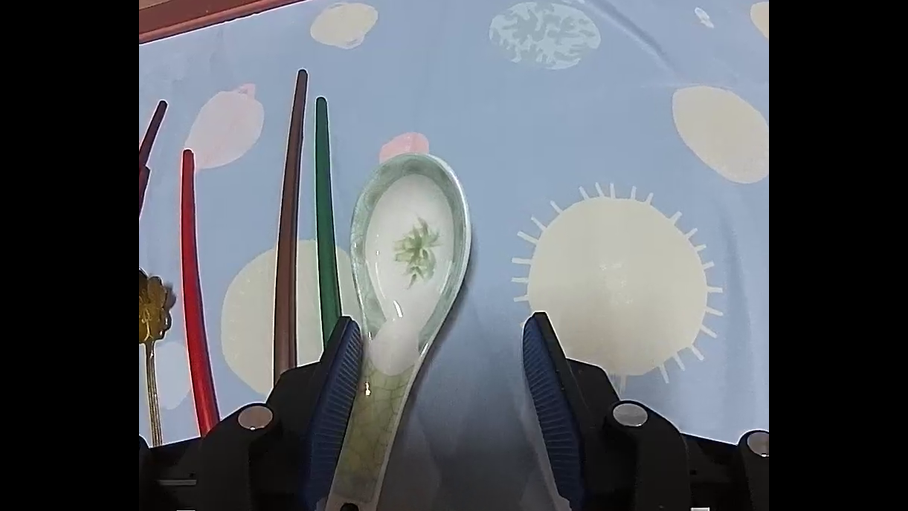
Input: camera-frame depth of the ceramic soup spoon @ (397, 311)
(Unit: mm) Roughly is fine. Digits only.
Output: 138
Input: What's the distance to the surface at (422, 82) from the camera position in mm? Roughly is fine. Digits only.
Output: 183
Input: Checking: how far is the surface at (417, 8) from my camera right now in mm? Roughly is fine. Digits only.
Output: 207
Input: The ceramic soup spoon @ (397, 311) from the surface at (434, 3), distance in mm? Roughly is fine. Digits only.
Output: 159
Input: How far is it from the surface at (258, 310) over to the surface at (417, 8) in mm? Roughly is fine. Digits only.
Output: 162
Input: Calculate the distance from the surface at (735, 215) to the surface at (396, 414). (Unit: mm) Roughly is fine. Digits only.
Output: 134
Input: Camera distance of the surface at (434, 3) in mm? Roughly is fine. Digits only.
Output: 207
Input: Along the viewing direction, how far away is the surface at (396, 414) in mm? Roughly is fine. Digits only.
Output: 121
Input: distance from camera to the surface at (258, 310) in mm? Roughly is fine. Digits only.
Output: 146
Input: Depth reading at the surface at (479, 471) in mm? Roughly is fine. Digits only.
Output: 121
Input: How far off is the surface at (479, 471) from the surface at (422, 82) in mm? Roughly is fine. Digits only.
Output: 148
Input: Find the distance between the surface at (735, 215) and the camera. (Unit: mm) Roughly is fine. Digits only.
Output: 147
